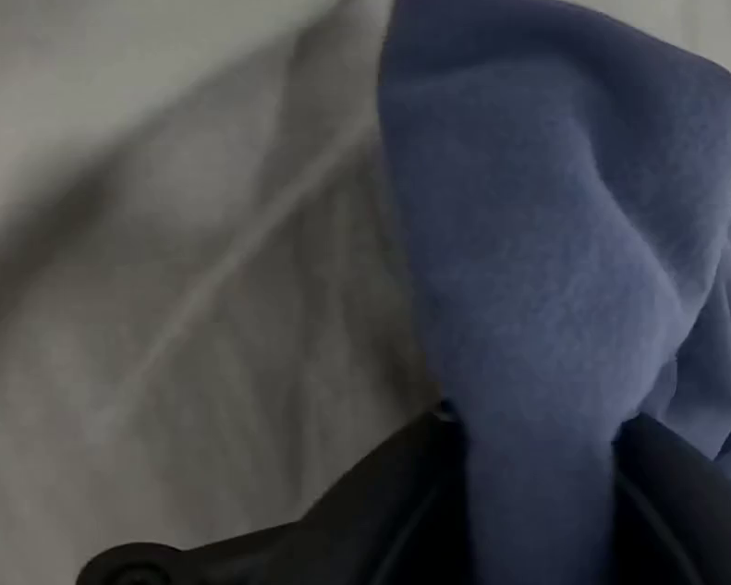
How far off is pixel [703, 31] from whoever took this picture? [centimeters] ~29.1 centimeters
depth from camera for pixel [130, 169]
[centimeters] ~8.4 centimeters
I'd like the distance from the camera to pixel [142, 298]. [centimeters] ~8.6 centimeters
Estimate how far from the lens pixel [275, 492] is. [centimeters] ~10.2 centimeters
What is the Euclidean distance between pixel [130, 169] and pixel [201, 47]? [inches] ~1.0 inches
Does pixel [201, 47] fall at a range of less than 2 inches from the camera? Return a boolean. false
